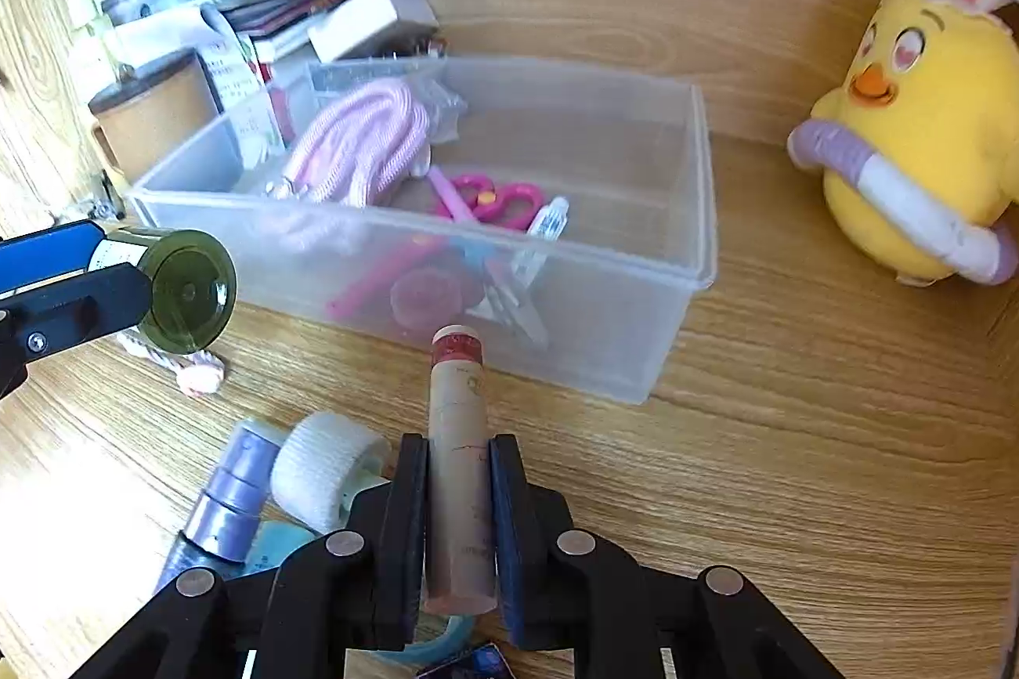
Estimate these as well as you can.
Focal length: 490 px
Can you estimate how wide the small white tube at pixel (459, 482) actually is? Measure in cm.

1.4

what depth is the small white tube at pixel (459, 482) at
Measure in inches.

4.1

